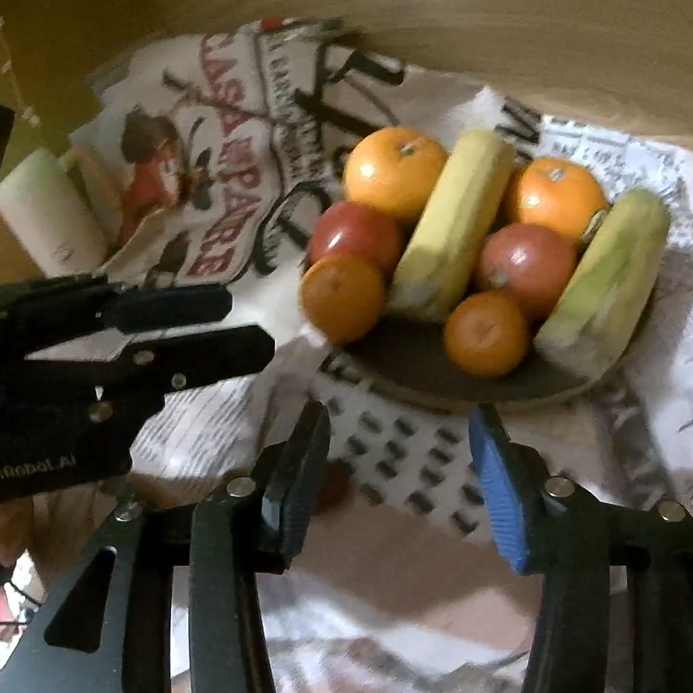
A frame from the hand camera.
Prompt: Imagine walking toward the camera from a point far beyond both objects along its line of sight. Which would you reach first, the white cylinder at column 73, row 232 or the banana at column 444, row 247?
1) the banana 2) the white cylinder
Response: 2)

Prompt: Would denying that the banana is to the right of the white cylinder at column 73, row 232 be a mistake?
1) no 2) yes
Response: 2)

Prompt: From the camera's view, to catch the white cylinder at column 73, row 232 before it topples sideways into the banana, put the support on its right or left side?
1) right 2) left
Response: 1)

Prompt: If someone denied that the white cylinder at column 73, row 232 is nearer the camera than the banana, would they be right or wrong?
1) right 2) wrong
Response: 1)

